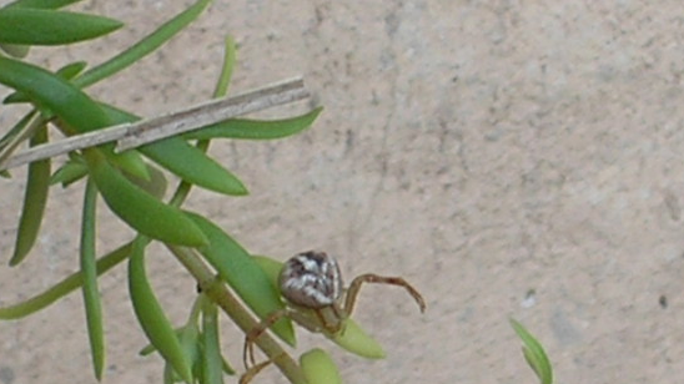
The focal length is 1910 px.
| the pale dry stick length estimate | 31 millimeters. |
| gripper opening for the pale dry stick | 2 millimeters. |
| the pale dry stick distance to camera | 193 millimeters. |
